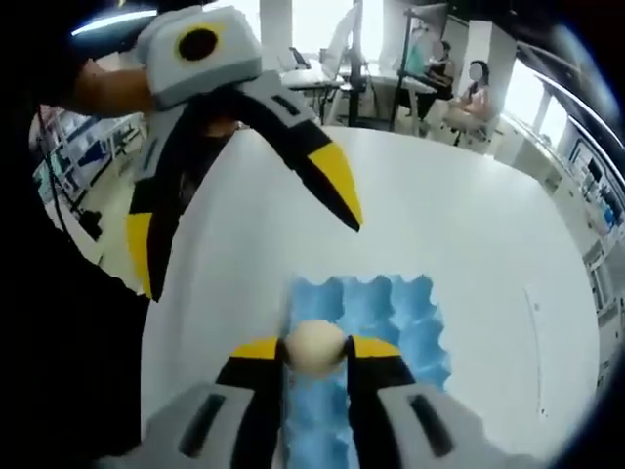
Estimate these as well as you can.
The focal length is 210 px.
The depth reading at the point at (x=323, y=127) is 46 centimetres.
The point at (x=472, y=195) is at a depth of 32 centimetres.
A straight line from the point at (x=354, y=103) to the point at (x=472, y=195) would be 49 centimetres long.
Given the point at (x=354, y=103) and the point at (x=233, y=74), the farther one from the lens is the point at (x=354, y=103).
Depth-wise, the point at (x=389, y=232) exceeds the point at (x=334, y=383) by 13 centimetres.
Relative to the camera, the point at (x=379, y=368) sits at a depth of 7 centimetres.
